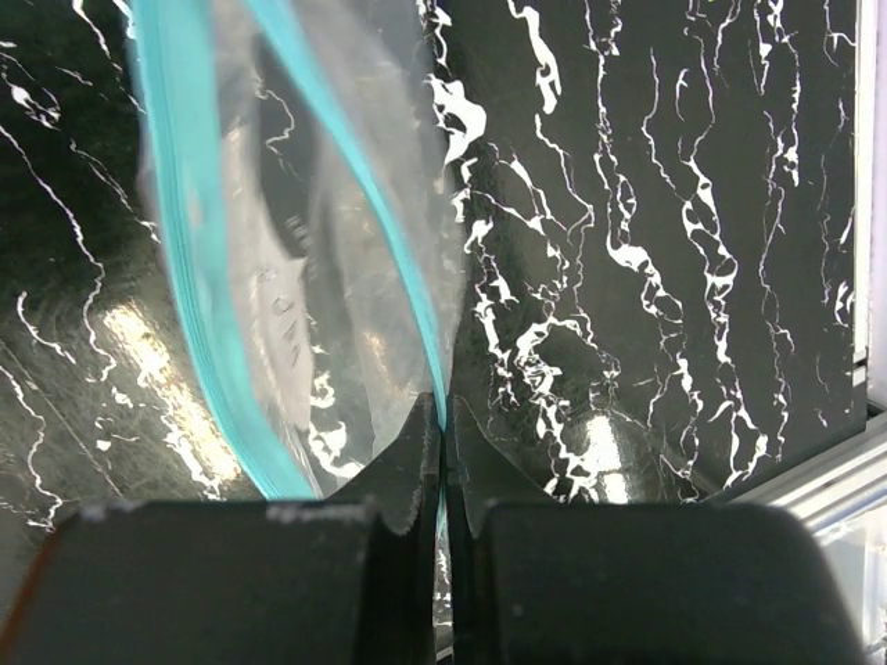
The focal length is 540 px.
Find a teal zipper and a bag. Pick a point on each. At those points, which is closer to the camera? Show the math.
Teal zipper: pixel (173, 31), depth ≈ 23.6 cm
Bag: pixel (312, 243), depth ≈ 28.4 cm
Comparison: 23.6 < 28.4
Answer: teal zipper
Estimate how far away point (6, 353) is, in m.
0.26
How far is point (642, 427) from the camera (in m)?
0.40
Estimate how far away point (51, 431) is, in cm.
28.2
